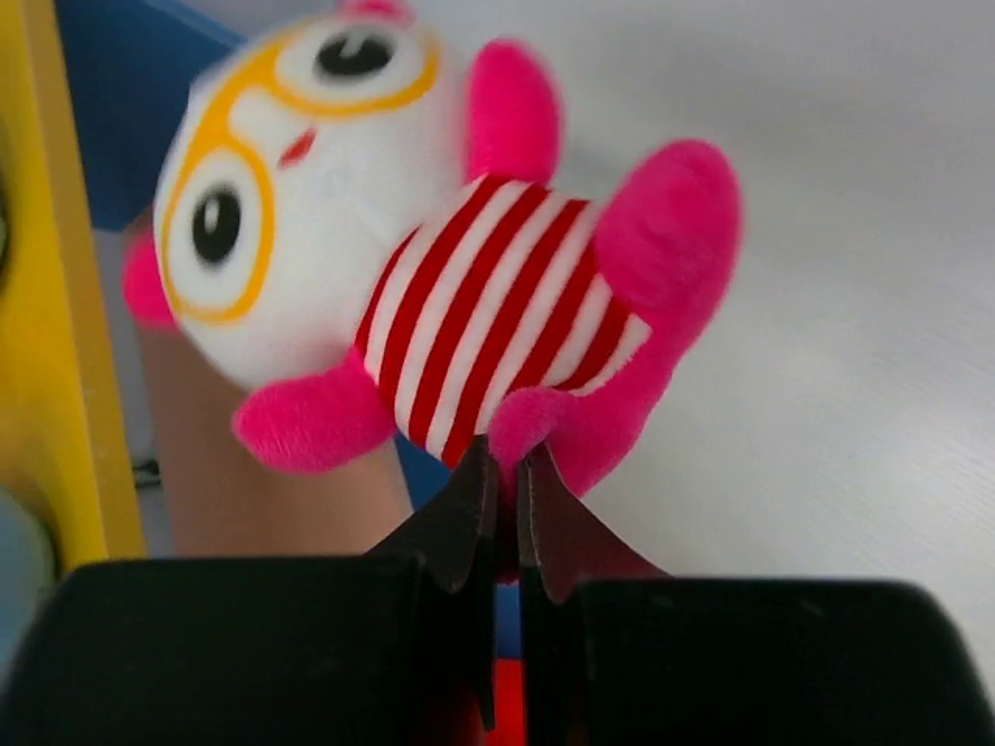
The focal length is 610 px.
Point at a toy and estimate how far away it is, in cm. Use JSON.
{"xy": [364, 247], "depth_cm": 16.0}
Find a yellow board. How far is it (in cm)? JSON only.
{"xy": [64, 451], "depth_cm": 20.3}
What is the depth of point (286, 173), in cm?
16.2
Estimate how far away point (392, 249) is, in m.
0.16
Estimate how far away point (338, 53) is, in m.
0.17
